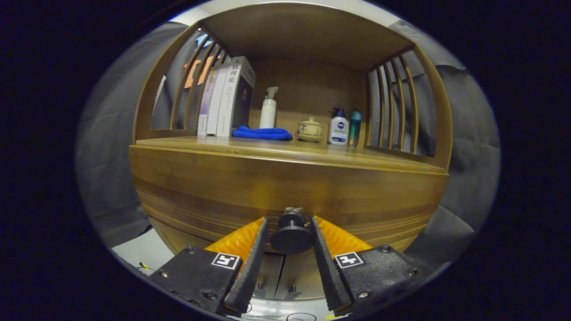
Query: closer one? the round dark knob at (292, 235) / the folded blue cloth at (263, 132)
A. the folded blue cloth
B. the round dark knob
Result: B
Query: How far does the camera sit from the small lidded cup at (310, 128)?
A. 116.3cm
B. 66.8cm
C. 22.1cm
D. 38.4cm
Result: D
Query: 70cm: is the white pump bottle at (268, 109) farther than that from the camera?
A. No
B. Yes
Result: A
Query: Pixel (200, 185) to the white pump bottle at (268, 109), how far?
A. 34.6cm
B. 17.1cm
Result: A
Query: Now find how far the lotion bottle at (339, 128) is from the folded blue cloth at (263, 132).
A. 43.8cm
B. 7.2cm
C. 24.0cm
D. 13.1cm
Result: C
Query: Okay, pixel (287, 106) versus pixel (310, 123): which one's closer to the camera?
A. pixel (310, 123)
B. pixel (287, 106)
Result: A
